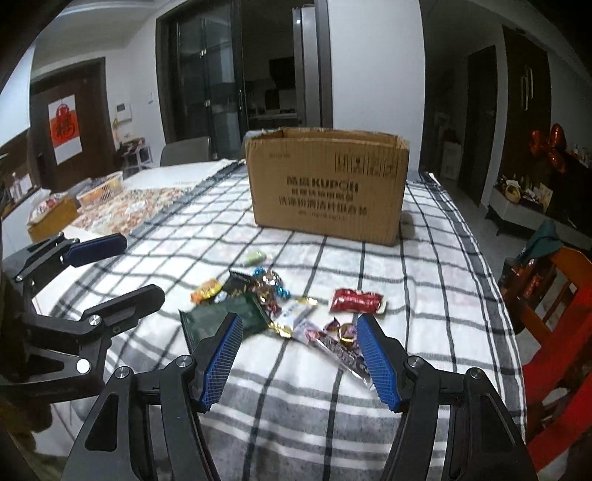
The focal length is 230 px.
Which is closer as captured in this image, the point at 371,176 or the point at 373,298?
the point at 373,298

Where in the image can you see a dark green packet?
(219, 316)

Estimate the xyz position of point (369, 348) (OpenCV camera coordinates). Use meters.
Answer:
(0.032, 0.043, 0.095)

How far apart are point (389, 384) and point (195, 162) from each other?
43.12 inches

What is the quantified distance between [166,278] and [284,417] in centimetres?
25.3

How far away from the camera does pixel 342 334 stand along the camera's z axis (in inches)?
7.94

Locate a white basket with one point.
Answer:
(104,188)

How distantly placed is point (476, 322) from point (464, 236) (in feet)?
0.676

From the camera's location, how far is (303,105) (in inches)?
58.59

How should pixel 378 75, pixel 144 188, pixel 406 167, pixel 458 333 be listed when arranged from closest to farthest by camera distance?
pixel 458 333
pixel 406 167
pixel 144 188
pixel 378 75

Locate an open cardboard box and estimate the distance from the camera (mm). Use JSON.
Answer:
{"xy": [328, 185], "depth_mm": 302}

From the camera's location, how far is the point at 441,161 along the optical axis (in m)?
2.748

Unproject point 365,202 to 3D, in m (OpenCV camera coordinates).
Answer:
(0.090, -0.072, 0.299)

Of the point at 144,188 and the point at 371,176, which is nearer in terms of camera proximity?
the point at 371,176

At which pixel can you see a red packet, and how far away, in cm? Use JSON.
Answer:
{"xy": [357, 299], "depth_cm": 23.2}

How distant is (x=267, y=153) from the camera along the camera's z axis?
300 mm

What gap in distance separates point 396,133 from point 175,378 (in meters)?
1.561

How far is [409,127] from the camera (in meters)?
1.162

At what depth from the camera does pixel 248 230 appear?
386 millimetres

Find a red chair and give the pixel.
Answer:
(559,325)

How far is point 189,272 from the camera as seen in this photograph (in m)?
0.305

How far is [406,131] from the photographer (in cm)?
118.3

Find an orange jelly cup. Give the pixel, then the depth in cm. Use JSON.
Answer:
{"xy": [207, 288], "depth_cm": 25.4}
